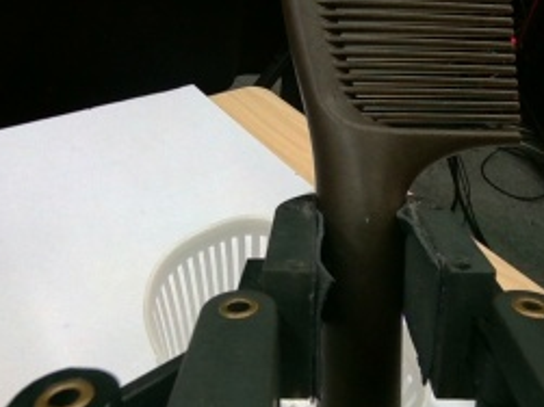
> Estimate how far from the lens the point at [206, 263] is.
10.3 inches.
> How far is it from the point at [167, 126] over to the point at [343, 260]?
17.2 inches.
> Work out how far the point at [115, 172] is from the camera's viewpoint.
17.2 inches.
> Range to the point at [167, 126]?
19.6 inches.
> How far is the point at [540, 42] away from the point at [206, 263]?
67.7 inches.
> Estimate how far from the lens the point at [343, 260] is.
3.4 inches.
